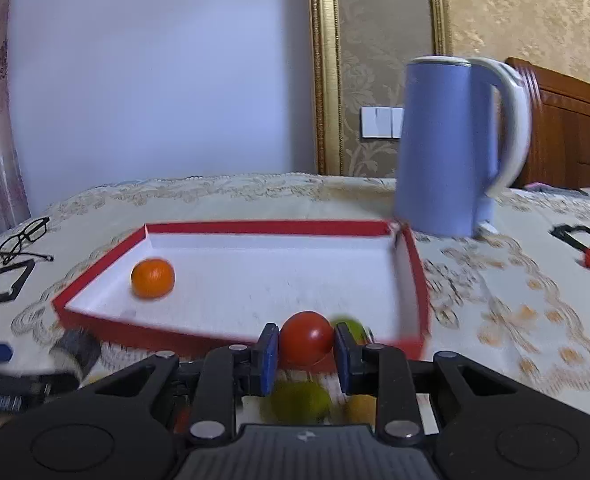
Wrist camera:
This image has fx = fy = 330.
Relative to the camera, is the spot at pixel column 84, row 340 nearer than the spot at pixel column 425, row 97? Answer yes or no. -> Yes
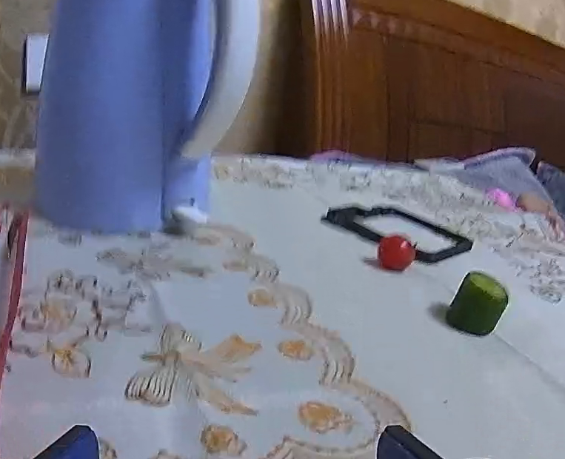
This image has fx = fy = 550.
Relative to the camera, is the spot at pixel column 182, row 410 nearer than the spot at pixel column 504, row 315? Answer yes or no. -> Yes
